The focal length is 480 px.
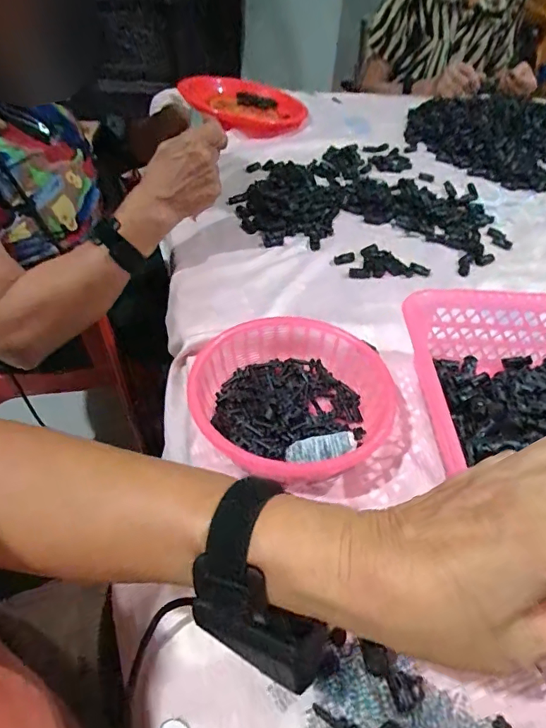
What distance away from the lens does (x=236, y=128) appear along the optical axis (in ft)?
2.968

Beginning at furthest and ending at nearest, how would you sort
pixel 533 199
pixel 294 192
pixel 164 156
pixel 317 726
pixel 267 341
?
pixel 533 199 > pixel 294 192 > pixel 164 156 > pixel 267 341 > pixel 317 726

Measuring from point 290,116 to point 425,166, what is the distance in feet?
0.947

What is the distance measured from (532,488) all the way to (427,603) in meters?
0.067

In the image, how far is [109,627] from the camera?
1.133 ft

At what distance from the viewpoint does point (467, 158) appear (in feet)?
2.848

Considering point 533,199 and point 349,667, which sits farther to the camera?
point 533,199

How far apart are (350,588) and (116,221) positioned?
1.514 feet

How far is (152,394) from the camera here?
29.69 inches

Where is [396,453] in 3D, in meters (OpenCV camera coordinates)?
(0.106, 0.077, 0.410)

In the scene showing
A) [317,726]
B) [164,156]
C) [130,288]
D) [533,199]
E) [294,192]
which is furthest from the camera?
[533,199]

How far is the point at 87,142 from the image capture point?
0.653 m

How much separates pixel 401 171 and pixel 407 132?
0.182 m

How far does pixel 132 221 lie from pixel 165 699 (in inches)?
17.50

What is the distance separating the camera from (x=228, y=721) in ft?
0.912

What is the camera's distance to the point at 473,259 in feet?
2.125

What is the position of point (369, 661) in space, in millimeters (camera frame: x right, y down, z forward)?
(58, 179, 287)

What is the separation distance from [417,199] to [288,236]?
234 millimetres

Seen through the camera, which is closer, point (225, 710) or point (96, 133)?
point (225, 710)

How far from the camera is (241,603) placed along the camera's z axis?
0.722 feet

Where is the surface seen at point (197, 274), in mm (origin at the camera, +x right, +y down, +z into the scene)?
(-93, -111, 589)

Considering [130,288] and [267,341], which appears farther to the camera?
[130,288]

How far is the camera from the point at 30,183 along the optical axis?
0.531 m
